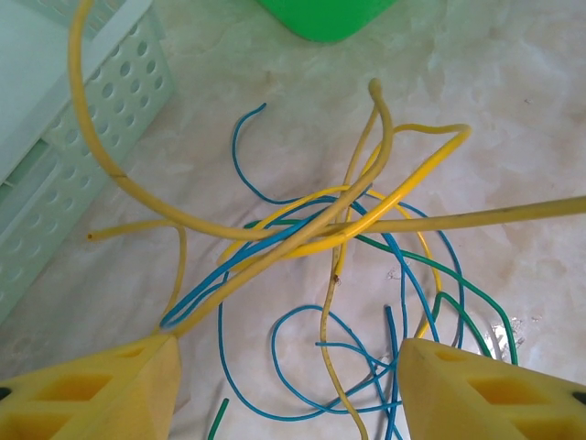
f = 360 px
Q: Does the right side of the frame lie nearer to the white basket at (51, 178) than the left side does?
A: no
Q: Suppose the image is mirrored across its vertical midline. Is the white basket at (51, 178) then right or left of centre?
A: right
